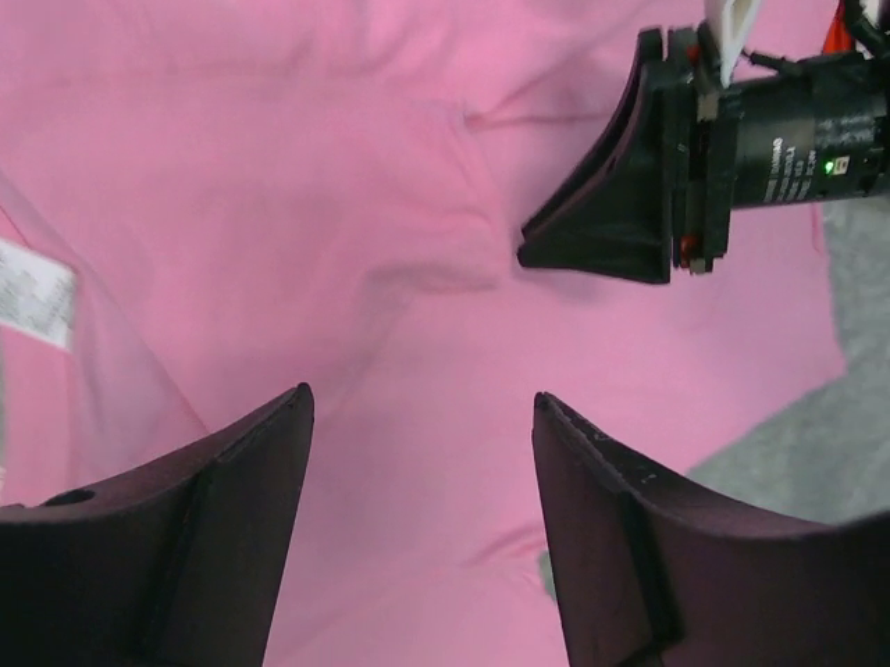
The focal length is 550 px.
[request] After exchanging the two side halves of this picture, would the left half contain the part of the pink cloth at column 285, row 191?
[reply] No
[request] If the photo were rotated a quarter turn counterclockwise, would the white tag at column 35, row 284 end up nearer the top or bottom?
[reply] Bottom
